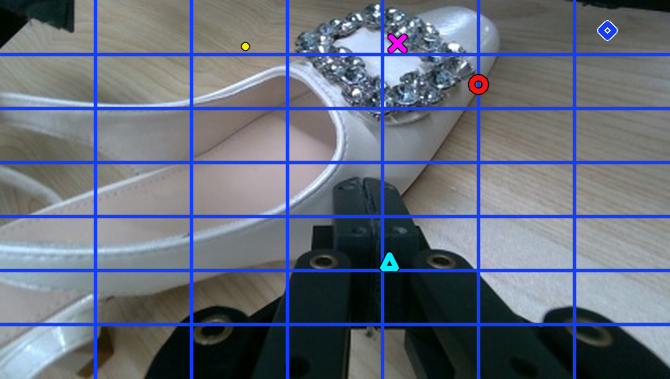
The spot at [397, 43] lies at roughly 0.10 m from the camera.
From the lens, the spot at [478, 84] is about 0.14 m away.
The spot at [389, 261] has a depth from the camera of 0.07 m.
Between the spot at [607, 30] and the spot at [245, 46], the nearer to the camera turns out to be the spot at [607, 30].
